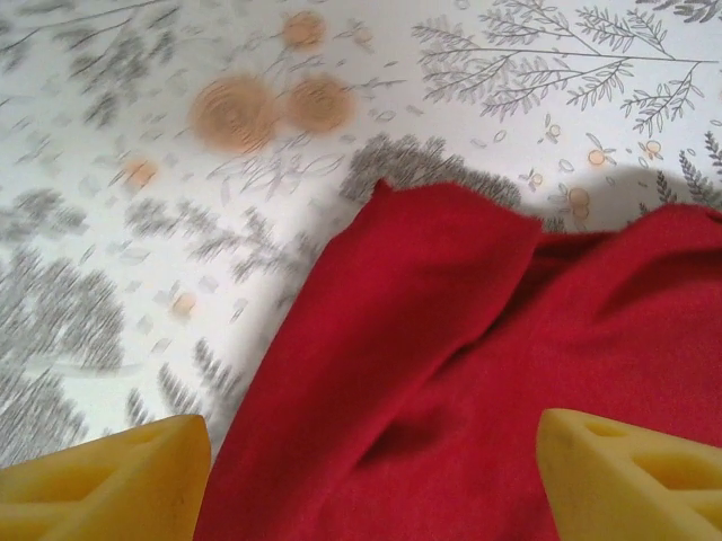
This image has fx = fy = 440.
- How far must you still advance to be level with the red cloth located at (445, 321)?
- Approximately 81 mm
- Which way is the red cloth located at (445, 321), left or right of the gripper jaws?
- Right
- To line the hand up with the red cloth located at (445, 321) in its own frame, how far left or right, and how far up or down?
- Right by 30 mm and down by 23 mm
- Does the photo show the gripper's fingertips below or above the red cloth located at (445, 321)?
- Below
